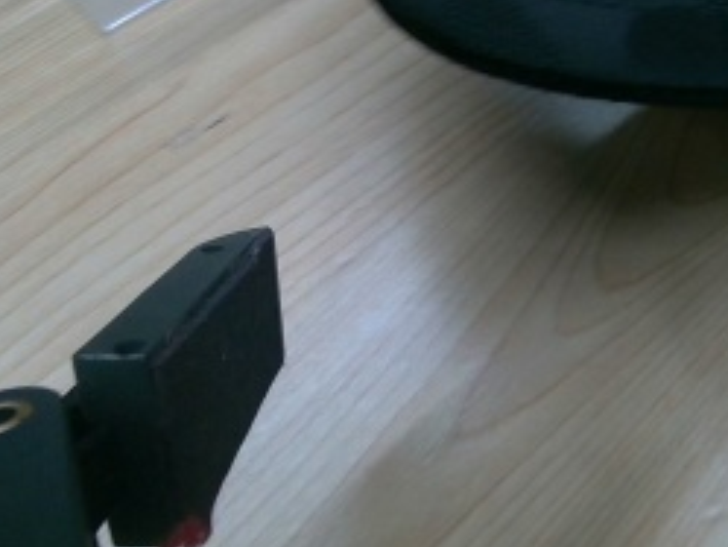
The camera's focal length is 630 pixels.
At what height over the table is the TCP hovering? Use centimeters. 3.0
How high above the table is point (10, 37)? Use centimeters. 0.0
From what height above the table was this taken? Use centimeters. 13.0
